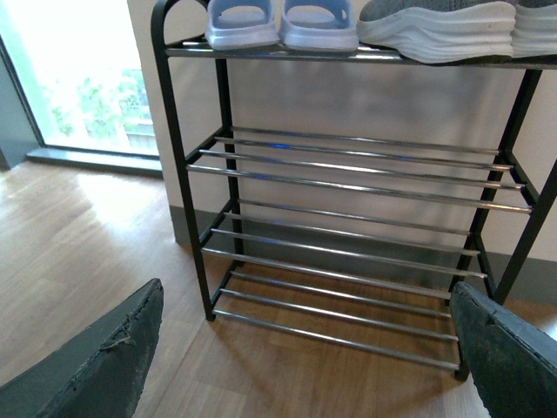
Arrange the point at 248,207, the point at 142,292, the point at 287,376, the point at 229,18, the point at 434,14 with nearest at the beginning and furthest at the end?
the point at 142,292, the point at 434,14, the point at 229,18, the point at 287,376, the point at 248,207

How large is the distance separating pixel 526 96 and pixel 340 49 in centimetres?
32.1

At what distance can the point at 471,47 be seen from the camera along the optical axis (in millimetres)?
352

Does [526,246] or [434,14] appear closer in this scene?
[434,14]

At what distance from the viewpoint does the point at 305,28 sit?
429mm

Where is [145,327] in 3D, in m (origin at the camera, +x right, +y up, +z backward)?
(-0.033, -0.028, -0.085)

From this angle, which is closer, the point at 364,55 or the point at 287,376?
the point at 364,55

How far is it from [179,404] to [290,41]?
2.006ft

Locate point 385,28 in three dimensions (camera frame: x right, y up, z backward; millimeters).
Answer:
(120, 208, -386)

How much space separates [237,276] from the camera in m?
0.850

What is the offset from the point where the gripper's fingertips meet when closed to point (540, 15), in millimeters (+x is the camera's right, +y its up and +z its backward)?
(240, 209, -225)

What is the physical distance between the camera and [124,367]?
7.7 cm

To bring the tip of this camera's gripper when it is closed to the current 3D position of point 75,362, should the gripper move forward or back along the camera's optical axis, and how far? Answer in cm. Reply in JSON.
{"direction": "back", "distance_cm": 3.5}

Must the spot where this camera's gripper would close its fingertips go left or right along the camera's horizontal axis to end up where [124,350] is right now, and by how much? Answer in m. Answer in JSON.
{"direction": "left", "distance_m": 0.042}

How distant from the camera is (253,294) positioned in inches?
31.68

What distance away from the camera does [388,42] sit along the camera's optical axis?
395mm

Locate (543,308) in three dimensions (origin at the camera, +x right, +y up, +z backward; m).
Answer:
(0.573, -0.207, -0.743)

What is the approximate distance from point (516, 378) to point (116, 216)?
1.290m

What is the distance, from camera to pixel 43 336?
76.5 cm

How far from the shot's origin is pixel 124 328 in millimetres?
76

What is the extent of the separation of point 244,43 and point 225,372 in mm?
567

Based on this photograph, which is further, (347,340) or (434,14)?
(347,340)

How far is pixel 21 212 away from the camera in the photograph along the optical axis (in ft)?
4.048

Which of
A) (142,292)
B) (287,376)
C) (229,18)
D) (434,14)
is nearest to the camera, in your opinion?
(142,292)

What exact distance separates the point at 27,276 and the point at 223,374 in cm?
66.6

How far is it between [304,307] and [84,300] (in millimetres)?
553

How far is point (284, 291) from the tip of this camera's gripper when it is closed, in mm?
734
